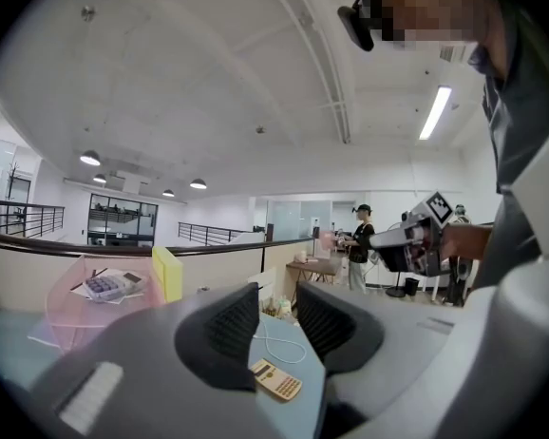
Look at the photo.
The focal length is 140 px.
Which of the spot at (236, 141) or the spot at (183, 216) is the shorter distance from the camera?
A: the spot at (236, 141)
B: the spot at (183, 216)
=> A
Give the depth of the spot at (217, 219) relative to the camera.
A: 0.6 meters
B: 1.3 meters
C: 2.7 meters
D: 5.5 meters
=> D
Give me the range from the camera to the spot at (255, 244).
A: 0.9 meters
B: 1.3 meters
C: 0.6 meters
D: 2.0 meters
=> B
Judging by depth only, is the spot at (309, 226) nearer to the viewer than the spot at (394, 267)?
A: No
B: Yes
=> A
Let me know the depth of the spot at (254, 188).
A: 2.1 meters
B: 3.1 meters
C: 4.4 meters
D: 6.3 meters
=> C
